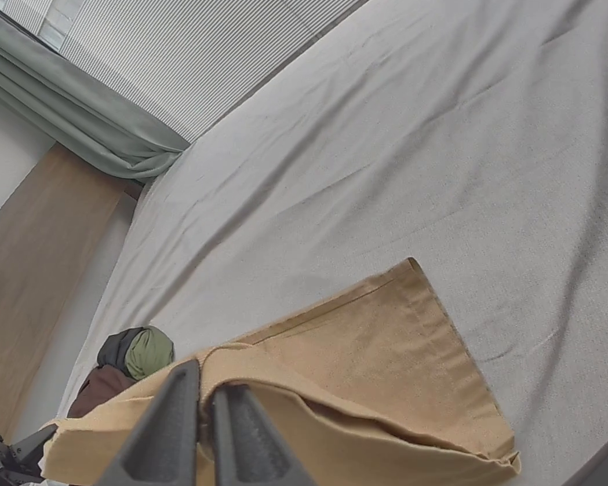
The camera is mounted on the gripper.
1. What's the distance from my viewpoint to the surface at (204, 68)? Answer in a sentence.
The estimated depth of the surface at (204, 68) from the camera is 1.006 metres.
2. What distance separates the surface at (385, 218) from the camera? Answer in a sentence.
The surface at (385, 218) has a depth from the camera of 0.392 metres.
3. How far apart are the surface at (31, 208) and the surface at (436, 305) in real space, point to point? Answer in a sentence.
The Euclidean distance from the surface at (31, 208) to the surface at (436, 305) measures 1.236 metres.
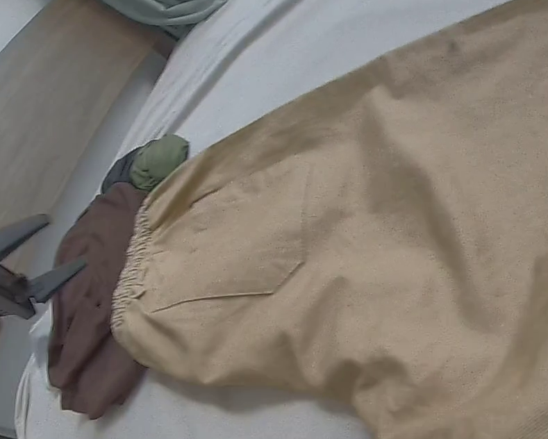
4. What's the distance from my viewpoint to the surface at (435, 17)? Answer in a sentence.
The estimated depth of the surface at (435, 17) from the camera is 0.280 metres.
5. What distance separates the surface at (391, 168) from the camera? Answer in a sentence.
The surface at (391, 168) has a depth from the camera of 0.218 metres.
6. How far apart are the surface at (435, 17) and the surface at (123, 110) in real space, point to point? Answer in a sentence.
The Euclidean distance from the surface at (435, 17) to the surface at (123, 110) measures 1.150 metres.
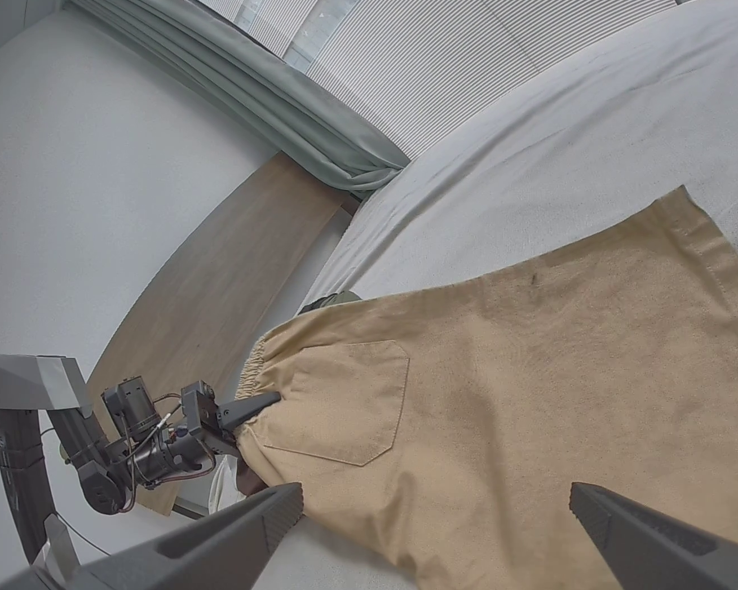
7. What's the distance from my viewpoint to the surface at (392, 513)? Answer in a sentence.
The estimated depth of the surface at (392, 513) from the camera is 0.162 metres.
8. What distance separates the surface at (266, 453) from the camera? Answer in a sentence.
The surface at (266, 453) has a depth from the camera of 0.251 metres.
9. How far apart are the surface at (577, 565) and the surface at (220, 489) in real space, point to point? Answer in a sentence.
The Euclidean distance from the surface at (577, 565) to the surface at (220, 489) measures 0.880 metres.
